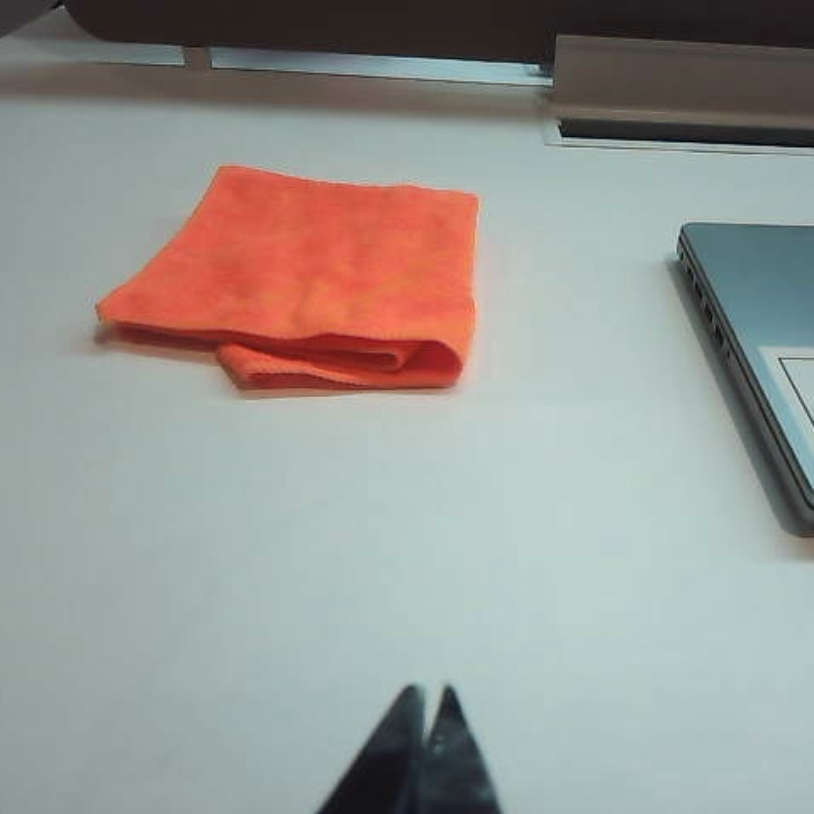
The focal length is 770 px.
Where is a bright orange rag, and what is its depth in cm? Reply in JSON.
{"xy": [314, 284], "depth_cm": 38.2}
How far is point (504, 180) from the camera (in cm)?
53.9
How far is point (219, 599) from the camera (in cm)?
24.8
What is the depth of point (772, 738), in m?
0.222
